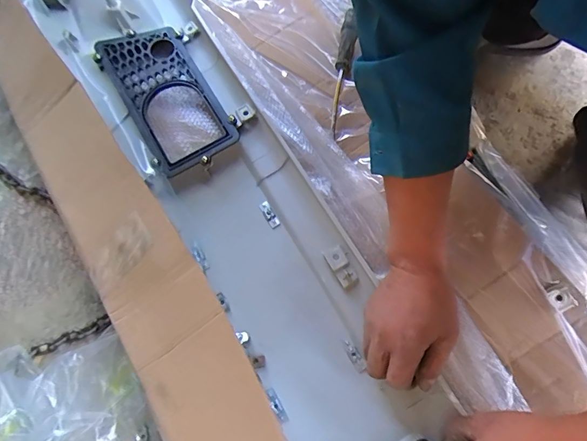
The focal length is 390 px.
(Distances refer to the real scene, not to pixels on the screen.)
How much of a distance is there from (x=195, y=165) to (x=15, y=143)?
13.18 inches

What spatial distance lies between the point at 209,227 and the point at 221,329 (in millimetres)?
180

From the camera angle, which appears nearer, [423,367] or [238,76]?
[423,367]

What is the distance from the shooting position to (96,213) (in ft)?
1.601

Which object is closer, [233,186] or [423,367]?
[423,367]

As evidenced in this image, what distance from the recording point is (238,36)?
2.148ft

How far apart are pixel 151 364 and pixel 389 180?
330 mm

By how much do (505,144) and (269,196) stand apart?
14.94 inches

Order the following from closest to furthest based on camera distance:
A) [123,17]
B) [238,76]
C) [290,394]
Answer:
[290,394] → [238,76] → [123,17]

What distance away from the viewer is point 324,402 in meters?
0.478

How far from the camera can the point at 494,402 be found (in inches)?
16.01

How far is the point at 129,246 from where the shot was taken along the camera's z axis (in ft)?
1.494

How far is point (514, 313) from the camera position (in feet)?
1.351

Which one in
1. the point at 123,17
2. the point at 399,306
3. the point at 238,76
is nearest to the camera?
the point at 399,306

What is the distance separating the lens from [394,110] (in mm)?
340

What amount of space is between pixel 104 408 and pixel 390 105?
517mm

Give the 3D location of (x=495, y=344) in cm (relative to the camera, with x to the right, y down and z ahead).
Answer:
(23.2, 14.3, 42.4)

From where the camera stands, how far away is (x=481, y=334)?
16.60 inches

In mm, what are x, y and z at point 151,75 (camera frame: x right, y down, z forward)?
(-216, -223, 620)

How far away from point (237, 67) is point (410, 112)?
39.0 cm

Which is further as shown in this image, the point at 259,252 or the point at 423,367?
the point at 259,252

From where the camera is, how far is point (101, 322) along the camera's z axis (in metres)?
0.562

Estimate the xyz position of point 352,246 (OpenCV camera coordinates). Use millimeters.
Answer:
(79, 34, 504)
